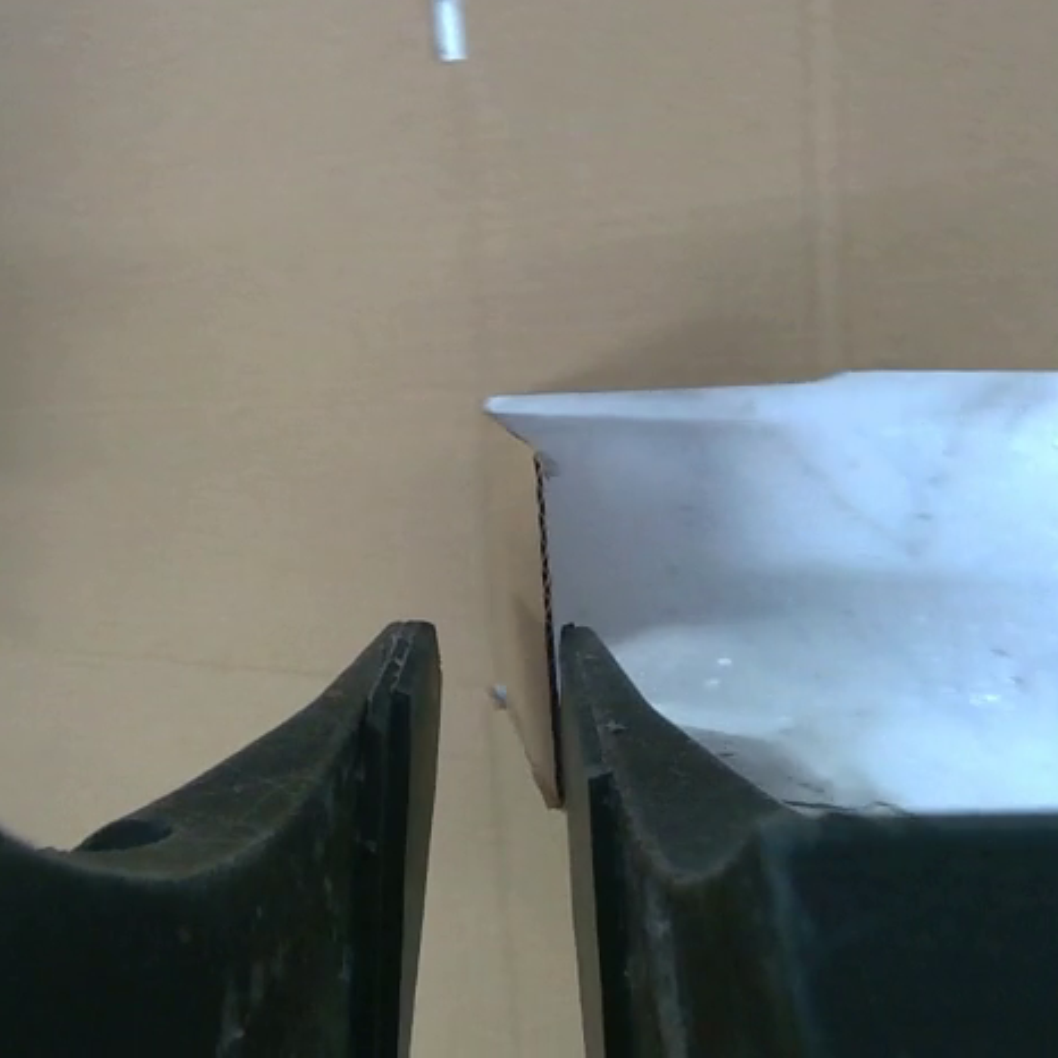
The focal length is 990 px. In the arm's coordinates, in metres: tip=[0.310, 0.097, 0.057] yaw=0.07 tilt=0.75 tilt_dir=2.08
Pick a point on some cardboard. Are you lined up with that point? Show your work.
Cardboard: pixel (173, 241)
Going straight down, the gripper lands at: (589, 573)
Gap right in the image ≈ -0.091 m
Gap up in the image ≈ 0.065 m
Image right, in the arm's axes = (cos(yaw), sin(yaw)) = (cos(0.07), sin(0.07)) = (0.998, 0.070)
Image up, in the arm's axes = (-sin(yaw), cos(yaw)) = (-0.070, 0.998)
Move = gap right × image right + gap up × image up = -0.091 × (0.998, 0.070) + 0.065 × (-0.070, 0.998) = (-0.095, 0.058) m
Goal = tip + move = (0.310, 0.097) + (-0.095, 0.058) = (0.215, 0.155) m
Distance to move = √((-0.095)² + 0.058²) = 0.111 m
Lined up (within 0.02 m)? 0.111 ≥ 0.02, so no
